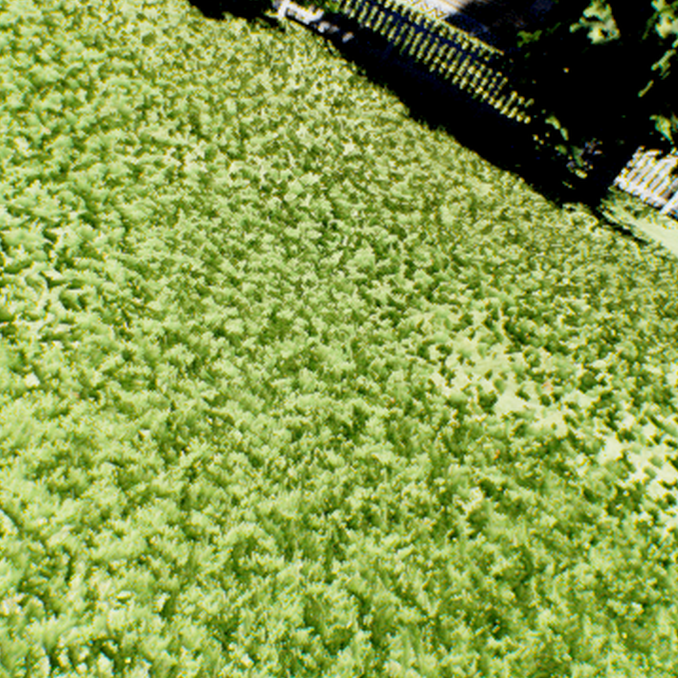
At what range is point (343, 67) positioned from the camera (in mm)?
11129

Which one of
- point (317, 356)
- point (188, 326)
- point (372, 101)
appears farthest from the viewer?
point (372, 101)

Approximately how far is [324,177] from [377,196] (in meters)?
0.67

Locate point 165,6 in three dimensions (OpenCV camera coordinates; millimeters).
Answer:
(-2687, -5155, 8606)

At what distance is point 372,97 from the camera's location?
1005 centimetres

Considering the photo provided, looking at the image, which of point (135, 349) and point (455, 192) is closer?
point (135, 349)

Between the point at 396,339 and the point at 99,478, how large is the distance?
2.49 meters

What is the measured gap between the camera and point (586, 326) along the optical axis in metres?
6.63

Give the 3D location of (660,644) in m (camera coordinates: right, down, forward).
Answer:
(1.64, 1.53, 3.49)

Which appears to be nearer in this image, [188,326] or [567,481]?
[188,326]

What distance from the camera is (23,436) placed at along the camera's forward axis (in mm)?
2572

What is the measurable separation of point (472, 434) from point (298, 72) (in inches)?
273

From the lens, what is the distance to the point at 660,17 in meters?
8.10

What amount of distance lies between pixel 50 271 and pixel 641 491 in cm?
417

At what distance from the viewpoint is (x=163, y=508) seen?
2.68 meters

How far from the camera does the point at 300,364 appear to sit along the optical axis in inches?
149

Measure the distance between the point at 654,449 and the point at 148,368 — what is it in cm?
416

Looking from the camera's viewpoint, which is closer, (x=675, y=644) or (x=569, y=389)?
(x=675, y=644)

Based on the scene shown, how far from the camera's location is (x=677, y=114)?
8.98m

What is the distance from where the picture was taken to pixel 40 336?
3.05 meters

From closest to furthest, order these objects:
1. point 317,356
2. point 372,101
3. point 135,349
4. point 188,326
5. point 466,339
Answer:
point 135,349
point 188,326
point 317,356
point 466,339
point 372,101

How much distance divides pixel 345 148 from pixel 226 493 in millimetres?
5599

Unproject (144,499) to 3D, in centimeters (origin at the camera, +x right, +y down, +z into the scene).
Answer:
(-83, 66, 264)
